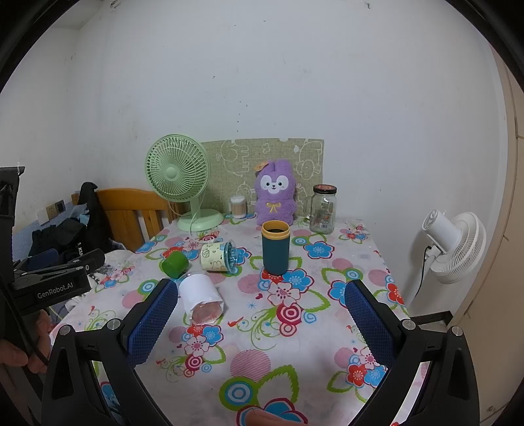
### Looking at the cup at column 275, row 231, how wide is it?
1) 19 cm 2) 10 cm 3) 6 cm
3

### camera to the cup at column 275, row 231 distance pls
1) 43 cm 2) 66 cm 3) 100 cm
1

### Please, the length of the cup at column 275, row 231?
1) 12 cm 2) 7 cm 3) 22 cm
1

